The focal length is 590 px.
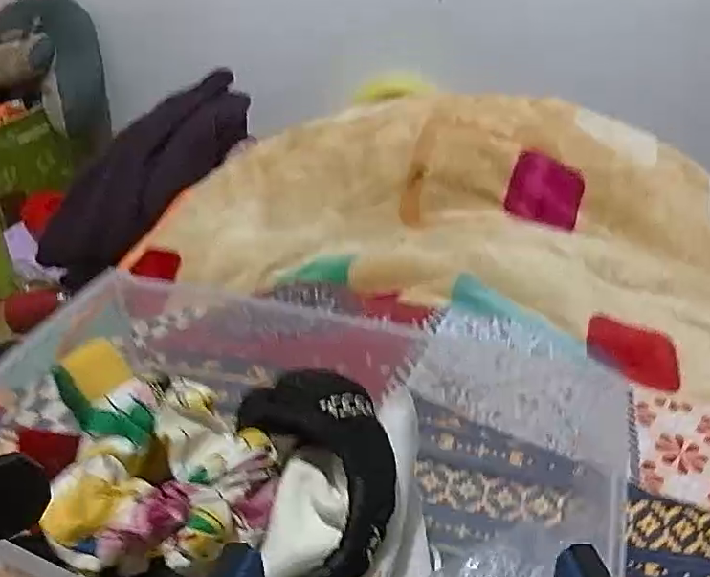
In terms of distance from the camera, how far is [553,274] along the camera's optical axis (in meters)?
0.552

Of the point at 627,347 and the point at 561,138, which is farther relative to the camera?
the point at 561,138

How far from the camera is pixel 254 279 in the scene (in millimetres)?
641

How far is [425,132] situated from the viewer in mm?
699

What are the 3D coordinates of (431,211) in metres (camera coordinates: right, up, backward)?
(0.084, 0.087, -0.662)

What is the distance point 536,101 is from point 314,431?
65.6 centimetres

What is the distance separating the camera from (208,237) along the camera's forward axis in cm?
69.5

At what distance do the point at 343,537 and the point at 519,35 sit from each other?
1.419 meters

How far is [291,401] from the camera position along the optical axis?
0.655ft

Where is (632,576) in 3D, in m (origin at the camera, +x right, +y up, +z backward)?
(0.122, -0.122, -0.216)

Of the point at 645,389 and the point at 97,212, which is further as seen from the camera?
the point at 97,212

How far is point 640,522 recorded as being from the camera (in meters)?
0.241

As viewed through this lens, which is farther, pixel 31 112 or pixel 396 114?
pixel 31 112

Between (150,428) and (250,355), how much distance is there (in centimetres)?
9.3

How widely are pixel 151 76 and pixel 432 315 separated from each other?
1.552 meters

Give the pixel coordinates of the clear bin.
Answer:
[518,390]

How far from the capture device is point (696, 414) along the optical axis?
397mm

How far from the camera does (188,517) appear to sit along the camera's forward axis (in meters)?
0.174
